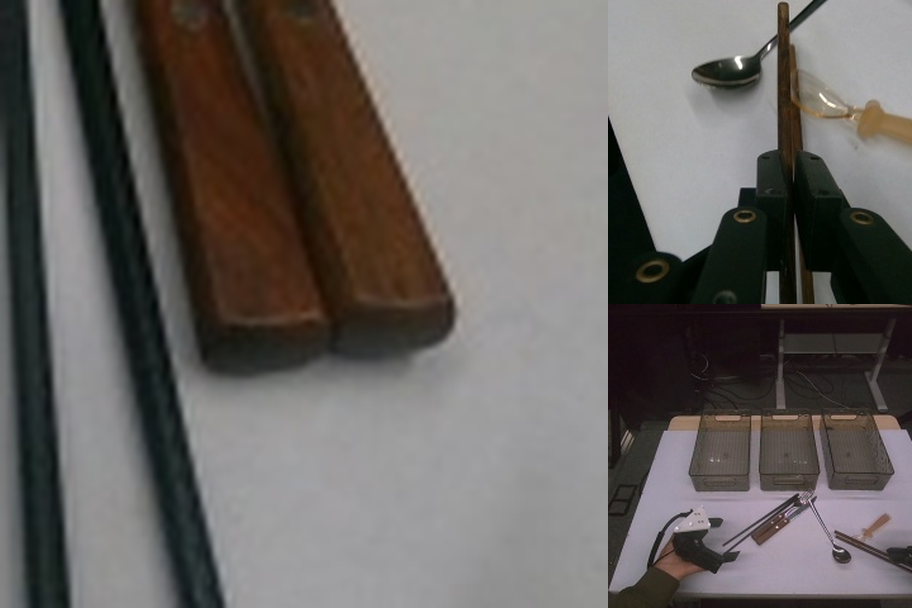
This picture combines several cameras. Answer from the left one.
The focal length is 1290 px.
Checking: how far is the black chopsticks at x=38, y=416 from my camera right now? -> 153 millimeters
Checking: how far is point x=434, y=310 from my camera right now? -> 166 millimeters
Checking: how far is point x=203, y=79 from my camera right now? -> 186 millimeters
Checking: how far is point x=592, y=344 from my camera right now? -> 185 millimeters
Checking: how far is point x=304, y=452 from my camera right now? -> 162 millimeters
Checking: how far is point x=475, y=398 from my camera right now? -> 173 millimeters
